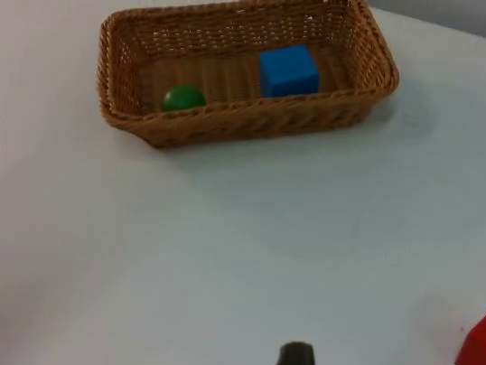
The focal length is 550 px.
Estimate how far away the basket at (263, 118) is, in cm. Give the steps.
Real size ≈ 29.4 cm
Opposite edges: (97, 83), (392, 58)
Size in pixels = √((392 − 97)² + (83 − 58)²) = 296 px
Distance = focal length × real size ÷ size in pixels = 550 × 29.4 ÷ 296 = 54.6 cm
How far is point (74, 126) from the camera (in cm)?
59.6
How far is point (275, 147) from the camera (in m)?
0.574
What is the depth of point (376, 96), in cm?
53.1
